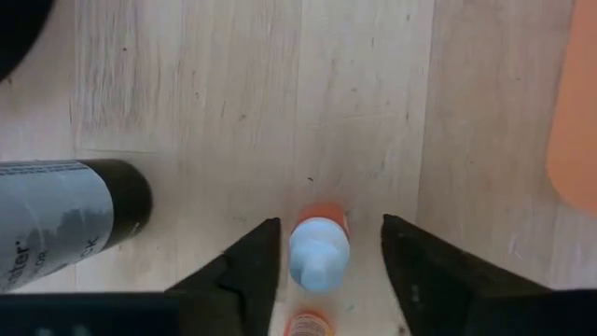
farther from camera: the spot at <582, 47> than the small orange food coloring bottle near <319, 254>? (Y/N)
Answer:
Y
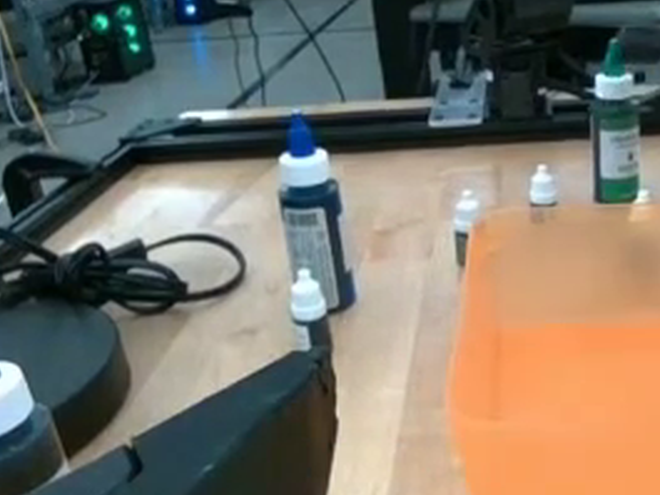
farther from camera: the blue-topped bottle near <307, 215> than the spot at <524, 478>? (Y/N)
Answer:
Y
